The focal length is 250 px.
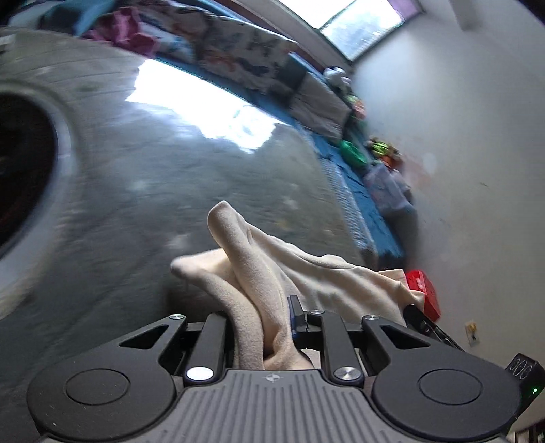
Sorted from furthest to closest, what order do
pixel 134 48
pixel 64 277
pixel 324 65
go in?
1. pixel 324 65
2. pixel 134 48
3. pixel 64 277

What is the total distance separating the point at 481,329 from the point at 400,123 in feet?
6.476

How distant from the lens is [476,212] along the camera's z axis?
1.497 m

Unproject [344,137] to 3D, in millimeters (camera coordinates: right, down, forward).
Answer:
(656, -965, 2193)

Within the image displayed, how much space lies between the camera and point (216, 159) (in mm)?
326

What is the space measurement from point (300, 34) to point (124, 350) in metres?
2.859

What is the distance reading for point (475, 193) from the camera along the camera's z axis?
151.0 cm

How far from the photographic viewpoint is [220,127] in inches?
14.83

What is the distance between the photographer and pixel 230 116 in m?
0.418

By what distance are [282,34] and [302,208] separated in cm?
232.9

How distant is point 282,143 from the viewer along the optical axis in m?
0.504

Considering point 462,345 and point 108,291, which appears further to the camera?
point 462,345

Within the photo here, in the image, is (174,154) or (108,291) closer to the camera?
(108,291)

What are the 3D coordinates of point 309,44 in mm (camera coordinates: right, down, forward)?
(370, -2072, 2064)

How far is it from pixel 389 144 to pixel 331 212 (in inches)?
76.61

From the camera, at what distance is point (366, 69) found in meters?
2.334

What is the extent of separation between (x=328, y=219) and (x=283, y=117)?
4.700ft

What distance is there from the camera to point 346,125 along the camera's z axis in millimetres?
2193

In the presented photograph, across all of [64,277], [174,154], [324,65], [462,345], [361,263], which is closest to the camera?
[64,277]

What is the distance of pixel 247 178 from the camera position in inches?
13.92

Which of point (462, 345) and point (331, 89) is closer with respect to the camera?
point (462, 345)

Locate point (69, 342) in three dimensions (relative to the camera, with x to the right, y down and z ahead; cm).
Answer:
(-14.3, 7.1, 12.1)

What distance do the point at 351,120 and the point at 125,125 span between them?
2380 millimetres
